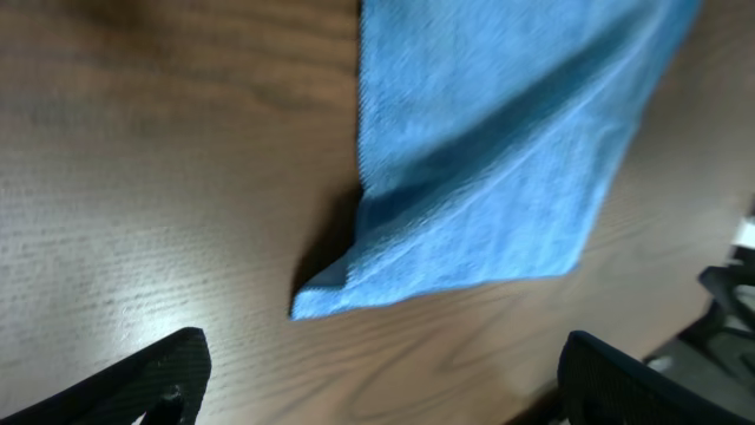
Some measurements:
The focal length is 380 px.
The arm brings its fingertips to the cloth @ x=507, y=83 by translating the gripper 3.3 inches right, 1.5 inches up and 7.5 inches forward.
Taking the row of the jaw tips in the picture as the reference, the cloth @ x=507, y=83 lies above it.
